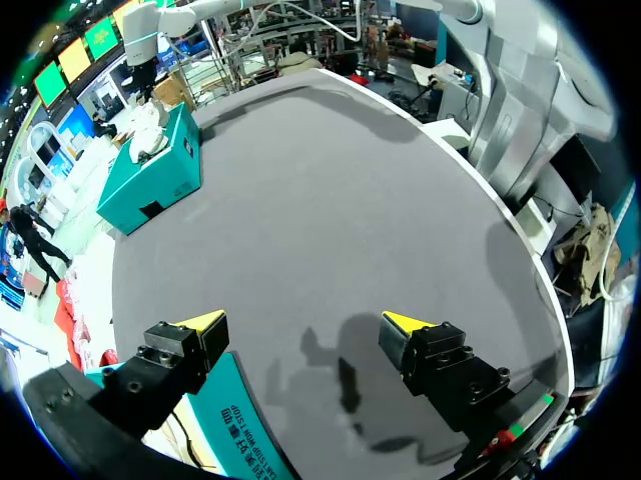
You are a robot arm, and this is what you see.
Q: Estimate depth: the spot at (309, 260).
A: 35.1 centimeters
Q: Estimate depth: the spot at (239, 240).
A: 38.9 centimeters
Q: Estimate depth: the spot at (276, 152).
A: 49.6 centimeters
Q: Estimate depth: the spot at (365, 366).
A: 26.0 centimeters
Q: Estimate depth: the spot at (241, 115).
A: 64.0 centimeters
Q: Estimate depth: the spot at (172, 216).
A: 45.2 centimeters
